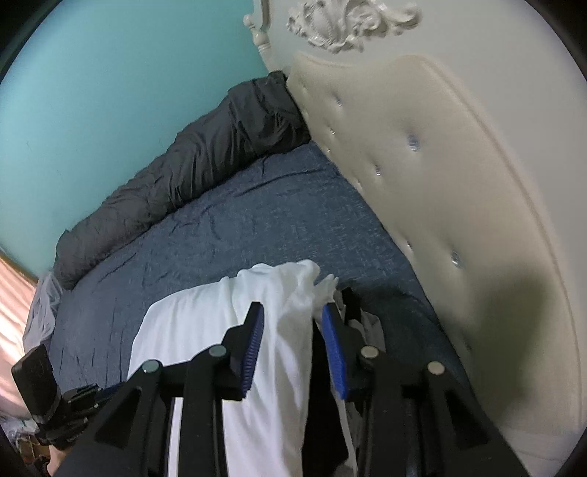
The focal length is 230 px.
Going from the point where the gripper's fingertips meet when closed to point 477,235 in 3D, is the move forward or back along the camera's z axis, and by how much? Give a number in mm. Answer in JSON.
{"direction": "forward", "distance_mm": 29}

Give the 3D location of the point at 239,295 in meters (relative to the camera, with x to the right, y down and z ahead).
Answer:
(-0.044, 0.035, 0.175)

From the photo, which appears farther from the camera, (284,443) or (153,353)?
(153,353)

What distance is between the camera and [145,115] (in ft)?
2.47

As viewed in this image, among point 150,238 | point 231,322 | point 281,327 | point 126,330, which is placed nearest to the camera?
point 281,327

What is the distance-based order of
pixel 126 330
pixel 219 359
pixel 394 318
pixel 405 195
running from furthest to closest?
pixel 126 330 > pixel 394 318 > pixel 405 195 > pixel 219 359

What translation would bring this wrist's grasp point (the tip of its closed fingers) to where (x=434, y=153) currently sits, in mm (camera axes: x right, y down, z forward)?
(136, -132, 47)

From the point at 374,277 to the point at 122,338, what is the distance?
0.81m

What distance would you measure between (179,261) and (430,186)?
2.317 ft

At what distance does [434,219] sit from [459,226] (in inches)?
1.88

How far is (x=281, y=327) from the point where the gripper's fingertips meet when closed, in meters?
0.01

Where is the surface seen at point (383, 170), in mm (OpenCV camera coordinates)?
(135, -124, 313)

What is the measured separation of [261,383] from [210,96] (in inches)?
43.09

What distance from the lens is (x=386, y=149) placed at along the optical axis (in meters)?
0.27

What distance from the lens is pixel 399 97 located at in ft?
0.58

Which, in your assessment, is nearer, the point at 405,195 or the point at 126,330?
the point at 405,195

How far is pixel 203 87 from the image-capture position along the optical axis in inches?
29.67

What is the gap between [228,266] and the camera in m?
0.57

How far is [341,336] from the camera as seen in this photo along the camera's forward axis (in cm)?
8.8

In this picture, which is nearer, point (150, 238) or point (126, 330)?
point (126, 330)

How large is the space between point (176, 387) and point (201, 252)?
0.64 m

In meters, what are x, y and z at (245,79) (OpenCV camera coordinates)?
(-0.218, -0.768, 0.782)

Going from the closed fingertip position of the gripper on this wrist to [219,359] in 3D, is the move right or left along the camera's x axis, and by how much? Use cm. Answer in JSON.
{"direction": "left", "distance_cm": 2.8}

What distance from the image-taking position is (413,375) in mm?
63

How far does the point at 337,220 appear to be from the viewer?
1.604 feet

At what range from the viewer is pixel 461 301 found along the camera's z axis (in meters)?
0.22

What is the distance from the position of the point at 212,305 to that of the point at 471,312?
0.28 metres
